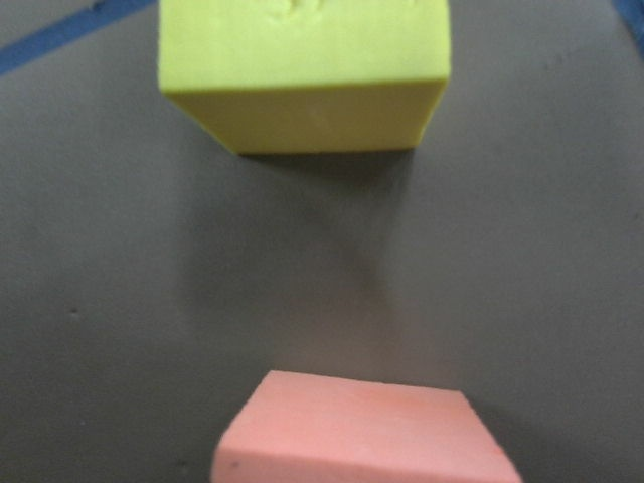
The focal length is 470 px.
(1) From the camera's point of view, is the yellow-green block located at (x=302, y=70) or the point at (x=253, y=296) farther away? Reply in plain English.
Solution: The point at (x=253, y=296) is the farther one.
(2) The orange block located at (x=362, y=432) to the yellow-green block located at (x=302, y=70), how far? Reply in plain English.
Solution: It's about 8.2 cm.
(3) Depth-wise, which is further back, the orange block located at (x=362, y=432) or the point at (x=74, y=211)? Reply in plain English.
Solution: It's the point at (x=74, y=211).
